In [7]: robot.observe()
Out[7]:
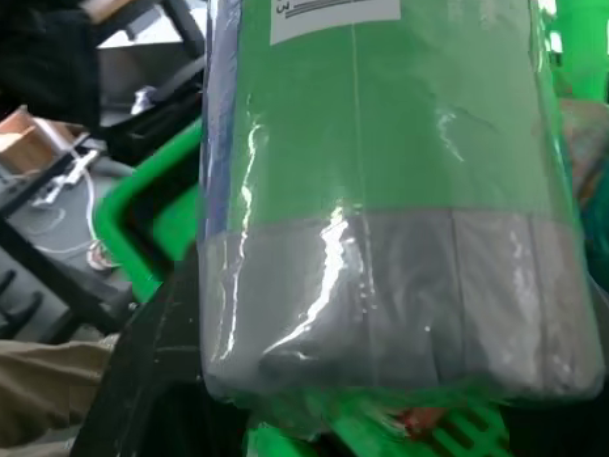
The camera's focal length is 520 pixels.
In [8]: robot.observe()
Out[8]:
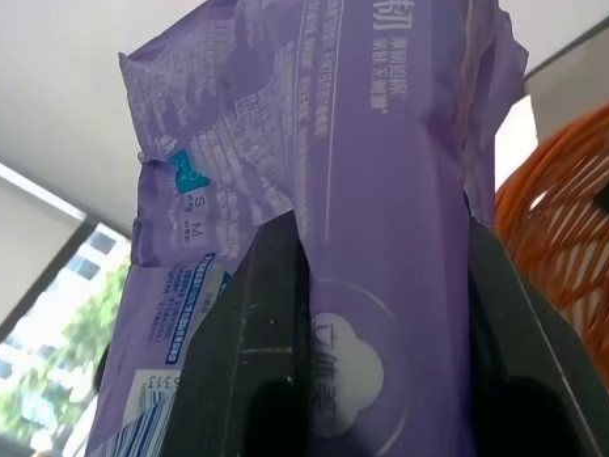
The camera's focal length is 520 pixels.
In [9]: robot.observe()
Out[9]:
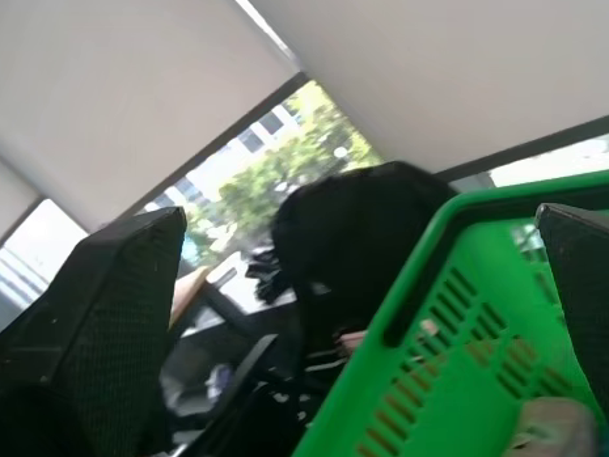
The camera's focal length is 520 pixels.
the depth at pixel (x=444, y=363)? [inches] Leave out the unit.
15.4
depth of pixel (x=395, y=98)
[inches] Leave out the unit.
34.6
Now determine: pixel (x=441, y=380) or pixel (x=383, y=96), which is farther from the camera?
pixel (x=383, y=96)
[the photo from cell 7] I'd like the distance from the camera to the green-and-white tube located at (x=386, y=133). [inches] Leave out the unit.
2.3
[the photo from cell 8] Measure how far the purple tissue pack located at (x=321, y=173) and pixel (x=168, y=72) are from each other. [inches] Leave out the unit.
3.8
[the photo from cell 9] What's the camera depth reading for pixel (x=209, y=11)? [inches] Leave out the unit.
41.6
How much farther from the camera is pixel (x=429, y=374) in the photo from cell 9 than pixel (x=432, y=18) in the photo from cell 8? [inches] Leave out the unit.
12.3
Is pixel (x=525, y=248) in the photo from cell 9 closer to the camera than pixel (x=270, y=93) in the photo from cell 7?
No
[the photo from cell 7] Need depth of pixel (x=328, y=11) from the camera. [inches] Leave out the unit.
2.5
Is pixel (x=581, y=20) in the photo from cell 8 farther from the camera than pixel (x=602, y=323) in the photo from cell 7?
Yes
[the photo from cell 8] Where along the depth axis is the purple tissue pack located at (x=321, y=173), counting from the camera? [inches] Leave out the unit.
2.9
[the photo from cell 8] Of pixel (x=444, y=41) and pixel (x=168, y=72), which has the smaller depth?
pixel (x=444, y=41)
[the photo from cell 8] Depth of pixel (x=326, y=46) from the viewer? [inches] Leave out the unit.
3.3
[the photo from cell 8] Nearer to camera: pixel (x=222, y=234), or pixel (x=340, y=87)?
pixel (x=340, y=87)
